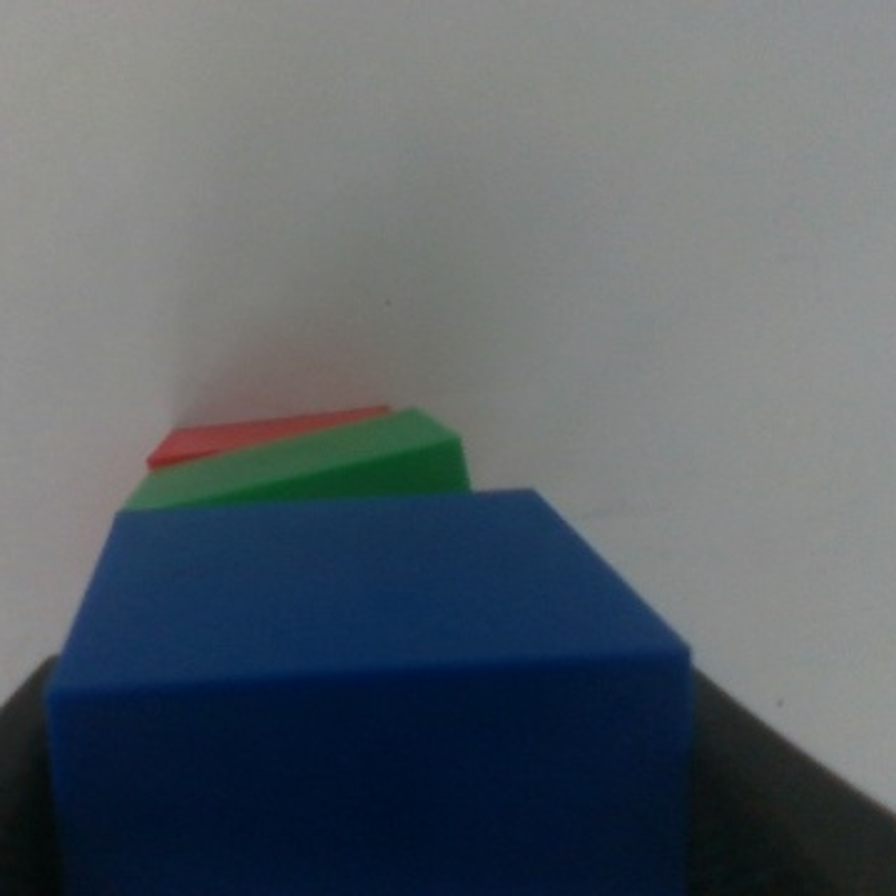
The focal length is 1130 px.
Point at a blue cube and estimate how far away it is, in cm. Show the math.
Location: (369, 693)
Endpoints: (48, 693), (690, 693)
Apparent span = 690 - 48 = 642 px
Physical span: about 5.8 cm
Depth = focal length * physical span / apparent span = 1130 * 5.8 / 642 = 10.2 cm
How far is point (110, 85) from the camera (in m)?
0.251
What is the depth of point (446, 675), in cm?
10.7
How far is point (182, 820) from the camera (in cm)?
10.2
